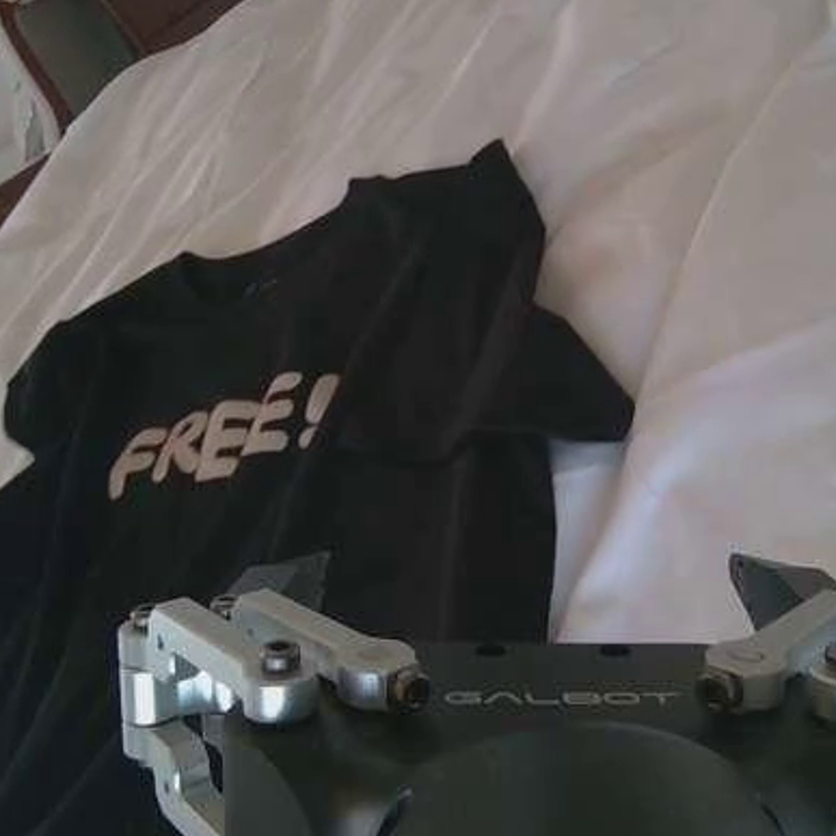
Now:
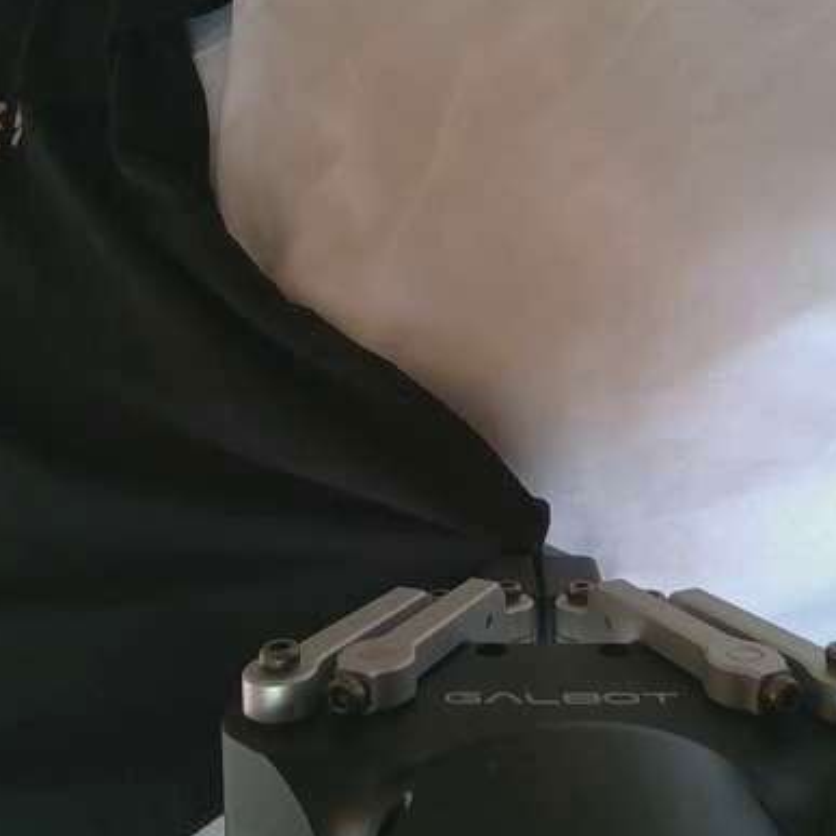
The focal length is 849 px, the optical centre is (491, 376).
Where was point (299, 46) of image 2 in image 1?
[712, 573]
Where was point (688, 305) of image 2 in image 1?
out of view
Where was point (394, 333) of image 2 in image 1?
out of view
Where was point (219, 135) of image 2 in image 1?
[571, 608]
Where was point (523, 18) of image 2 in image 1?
out of view
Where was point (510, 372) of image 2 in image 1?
out of view
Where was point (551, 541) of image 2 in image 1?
out of view
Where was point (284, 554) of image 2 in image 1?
out of view
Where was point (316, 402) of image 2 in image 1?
out of view
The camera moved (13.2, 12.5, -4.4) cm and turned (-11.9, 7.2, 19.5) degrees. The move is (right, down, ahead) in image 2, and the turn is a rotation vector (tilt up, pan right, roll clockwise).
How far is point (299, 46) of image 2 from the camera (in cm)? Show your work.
Same point in image 1: (712, 573)
Lens distortion: small
With the camera's turn undone = (712, 573) rotated by (11.9, -7.2, -19.5) degrees = (621, 330)
Parallax in x = 621 - 299 = 322 px
Pixels from centre = 621 - 491 = 130 px
Depth = (focal length · move right - pixels from centre · move ahead) / parallax = (849 · 13.2 - 130 · (-4.4)) / 322 = (11206.8 - (-572)) / 322 = 11778.8 / 322 = 36.6 cm
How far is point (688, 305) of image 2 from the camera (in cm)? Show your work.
Same point in image 1: out of view, so can't triangulate
Estimated depth ≈ 24.5 cm
